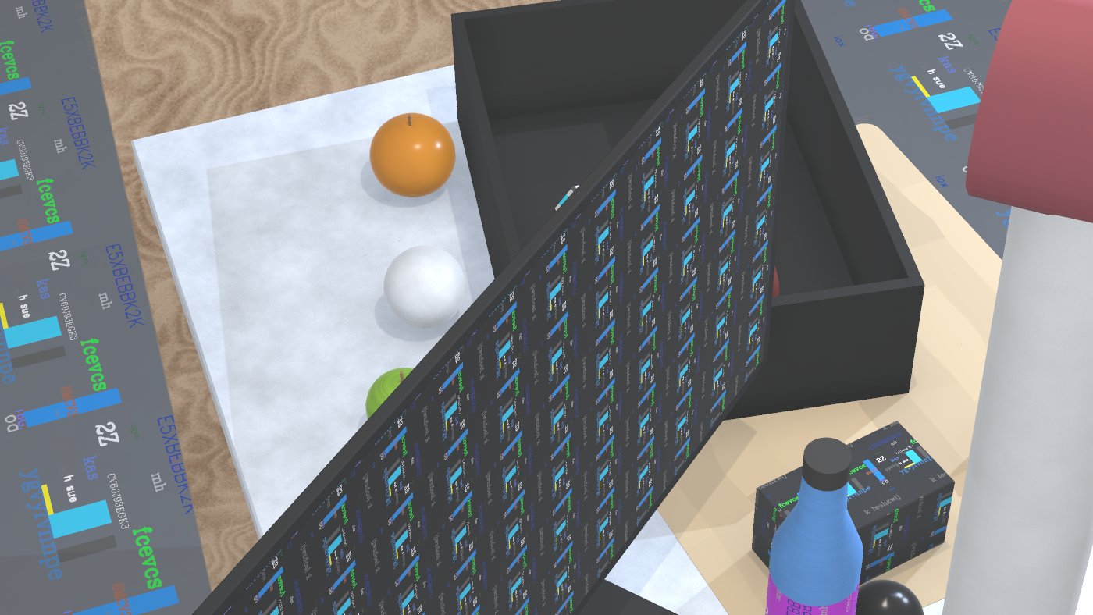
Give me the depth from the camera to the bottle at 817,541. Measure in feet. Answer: 4.5 ft
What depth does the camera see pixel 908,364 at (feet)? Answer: 5.4 ft
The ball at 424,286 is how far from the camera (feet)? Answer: 5.6 ft
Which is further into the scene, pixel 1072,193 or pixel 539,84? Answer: pixel 539,84
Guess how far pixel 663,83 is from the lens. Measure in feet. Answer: 6.3 ft
